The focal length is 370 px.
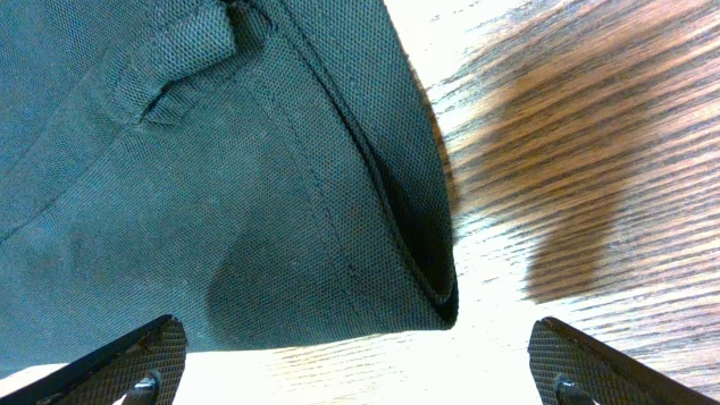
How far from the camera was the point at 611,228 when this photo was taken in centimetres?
9.3

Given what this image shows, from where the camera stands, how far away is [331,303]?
4.41 inches

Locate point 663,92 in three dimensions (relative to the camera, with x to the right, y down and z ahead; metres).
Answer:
(0.066, -0.024, 0.079)

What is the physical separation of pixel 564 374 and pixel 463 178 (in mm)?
51

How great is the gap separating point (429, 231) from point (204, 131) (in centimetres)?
7.3

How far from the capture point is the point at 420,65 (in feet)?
0.297

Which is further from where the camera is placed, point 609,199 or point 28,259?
point 28,259

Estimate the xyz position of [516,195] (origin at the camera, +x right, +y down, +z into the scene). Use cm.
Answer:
(4.1, -0.2, 9.6)

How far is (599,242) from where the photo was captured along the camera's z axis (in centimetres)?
9.5

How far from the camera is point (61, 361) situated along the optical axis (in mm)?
174

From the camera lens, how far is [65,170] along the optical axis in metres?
0.132

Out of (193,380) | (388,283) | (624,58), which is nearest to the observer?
(624,58)

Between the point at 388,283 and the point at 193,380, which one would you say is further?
the point at 193,380

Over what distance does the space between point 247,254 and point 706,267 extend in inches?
4.95

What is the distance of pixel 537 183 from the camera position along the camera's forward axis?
0.093 m

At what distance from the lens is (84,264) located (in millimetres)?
146

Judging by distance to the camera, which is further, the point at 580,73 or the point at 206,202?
the point at 206,202

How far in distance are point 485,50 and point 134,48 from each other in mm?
94

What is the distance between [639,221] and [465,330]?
0.057 meters

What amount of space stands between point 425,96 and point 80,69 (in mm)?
110

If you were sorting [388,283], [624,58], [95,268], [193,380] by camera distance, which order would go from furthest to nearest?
1. [193,380]
2. [95,268]
3. [388,283]
4. [624,58]

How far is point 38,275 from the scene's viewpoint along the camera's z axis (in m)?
0.159

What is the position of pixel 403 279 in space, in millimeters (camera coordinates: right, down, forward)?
(12, 21, 101)
